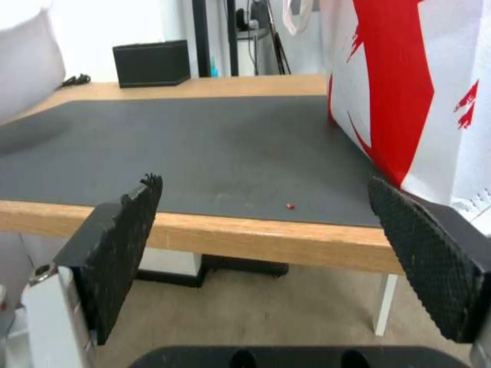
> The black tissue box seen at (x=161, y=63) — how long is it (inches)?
9.0 inches
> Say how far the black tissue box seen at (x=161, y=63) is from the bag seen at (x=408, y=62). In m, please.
0.723 metres
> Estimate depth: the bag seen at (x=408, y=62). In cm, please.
19.2 centimetres
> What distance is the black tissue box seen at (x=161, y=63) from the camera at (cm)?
76.5 centimetres
